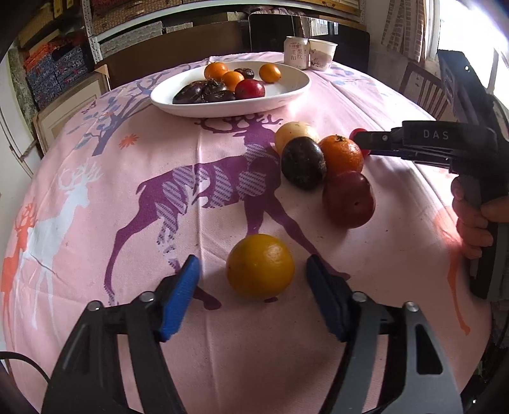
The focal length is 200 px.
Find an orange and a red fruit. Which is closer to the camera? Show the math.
Orange: at (260, 267), depth ≈ 9.3 cm
Red fruit: at (349, 199), depth ≈ 11.6 cm
Compare the depths: 9.3 < 11.6
Answer: orange
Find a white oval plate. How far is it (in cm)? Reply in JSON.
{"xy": [294, 82], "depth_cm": 28.0}
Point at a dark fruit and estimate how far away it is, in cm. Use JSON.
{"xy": [303, 161], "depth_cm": 13.5}
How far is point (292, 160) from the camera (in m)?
0.14
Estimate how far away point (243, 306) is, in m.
0.11
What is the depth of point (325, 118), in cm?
23.3
